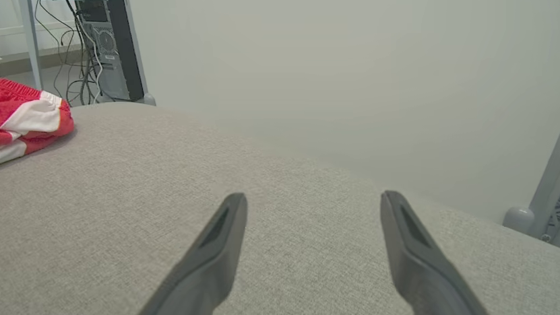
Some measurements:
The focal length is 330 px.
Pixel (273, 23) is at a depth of 63 cm.
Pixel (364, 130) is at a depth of 59 cm.
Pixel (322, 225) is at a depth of 24 cm.
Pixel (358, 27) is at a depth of 53 cm.
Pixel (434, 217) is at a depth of 26 cm.
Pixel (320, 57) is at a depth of 59 cm.
